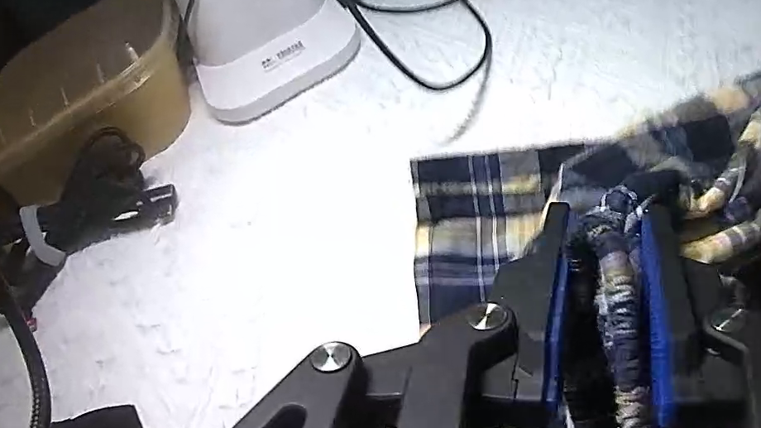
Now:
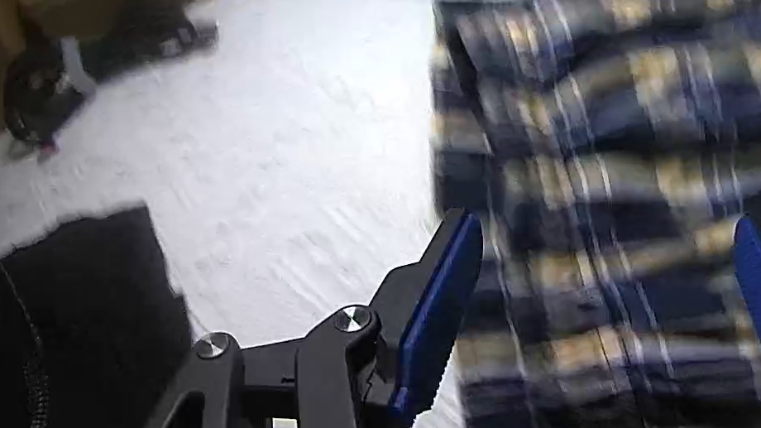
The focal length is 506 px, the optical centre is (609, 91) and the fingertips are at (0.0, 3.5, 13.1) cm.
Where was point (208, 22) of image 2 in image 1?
[166, 181]
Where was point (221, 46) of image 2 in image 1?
[182, 208]
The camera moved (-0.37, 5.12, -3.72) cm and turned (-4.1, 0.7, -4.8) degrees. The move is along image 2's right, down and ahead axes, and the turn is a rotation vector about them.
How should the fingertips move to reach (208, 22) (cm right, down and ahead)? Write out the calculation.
Match in image 1: (166, 181)
Lens distortion: too large to triangulate
Depth by eye ≈ 21.6 cm
Right of the camera ≈ -22.5 cm
Down from the camera ≈ -3.8 cm
From the fingertips = (right, down, depth) - fingertips = (-22.5, -3.8, 21.6) - (0.0, 3.5, 13.1) = (-22.5, -7.3, 8.5) cm
Would the fingertips close on that exact spot? no
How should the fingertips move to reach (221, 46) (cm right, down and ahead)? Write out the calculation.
Match in image 1: (182, 208)
Lens distortion: too large to triangulate
Depth by eye ≈ 21.5 cm
Right of the camera ≈ -21.2 cm
Down from the camera ≈ -2.4 cm
From the fingertips = (right, down, depth) - fingertips = (-21.2, -2.4, 21.5) - (0.0, 3.5, 13.1) = (-21.2, -5.9, 8.4) cm
Would the fingertips close on that exact spot? no
